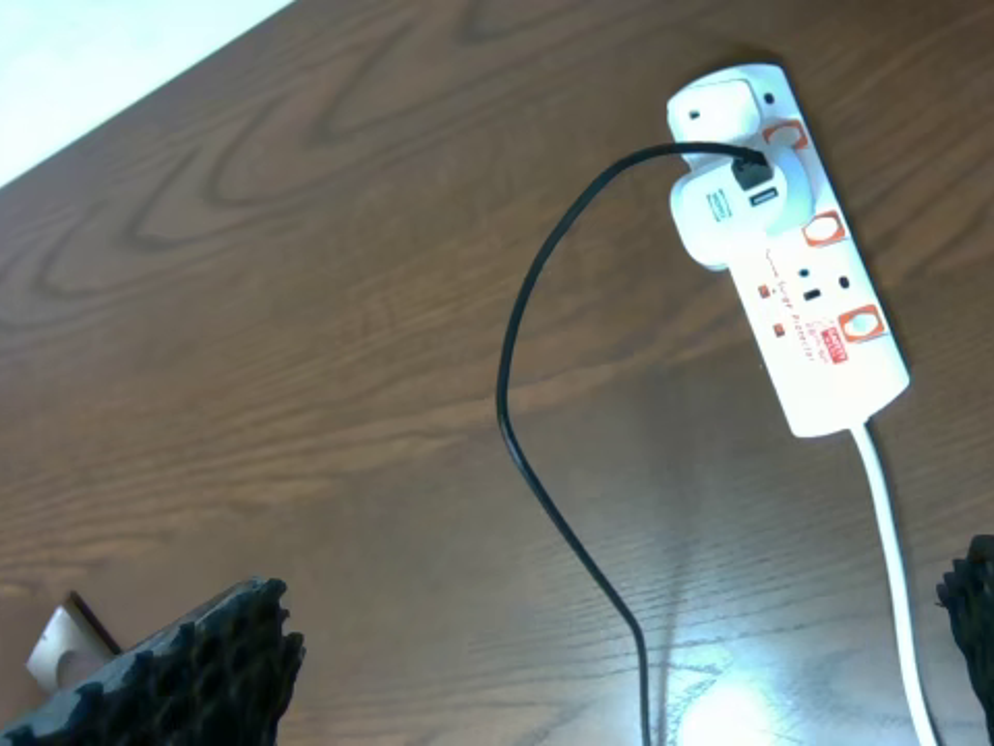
left or right to line up w/ the white plastic adapter? Reply in plain English. Answer: Pretty sure it's right.
Compute the distance along the gripper's forward axis from the finger tips to the white plastic adapter. Roughly is fine. Reply in plain English. Answer: The white plastic adapter is 26 cm ahead.
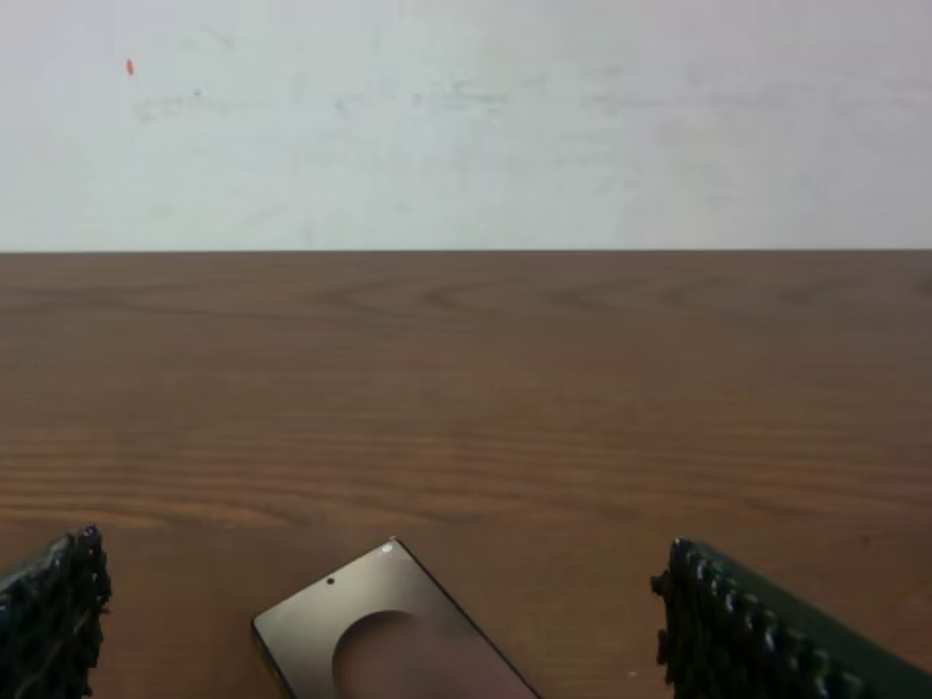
left or right to line up w/ the phone? Reply in plain English. Answer: Pretty sure it's left.
Compute the distance along the gripper's forward axis from the finger tips to the phone. Roughly is fine. Reply in plain English. Answer: The phone is 11 cm ahead.
